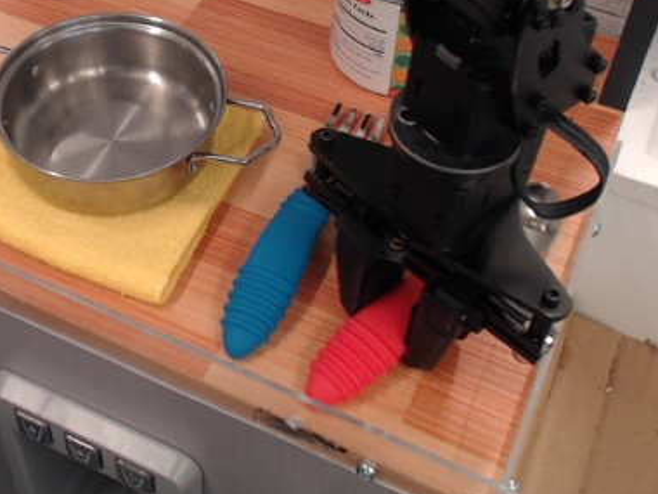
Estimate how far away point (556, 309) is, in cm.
32.5
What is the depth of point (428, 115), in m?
0.312
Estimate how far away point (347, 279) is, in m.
0.385
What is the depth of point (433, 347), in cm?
36.4
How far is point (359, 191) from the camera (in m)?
0.360
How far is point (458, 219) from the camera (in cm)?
32.7
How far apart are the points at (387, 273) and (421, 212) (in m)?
0.067
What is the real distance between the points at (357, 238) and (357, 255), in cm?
0.8
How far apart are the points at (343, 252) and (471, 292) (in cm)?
4.9
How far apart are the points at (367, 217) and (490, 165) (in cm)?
7.0
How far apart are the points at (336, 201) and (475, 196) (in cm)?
6.7
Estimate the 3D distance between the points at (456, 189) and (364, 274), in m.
0.073
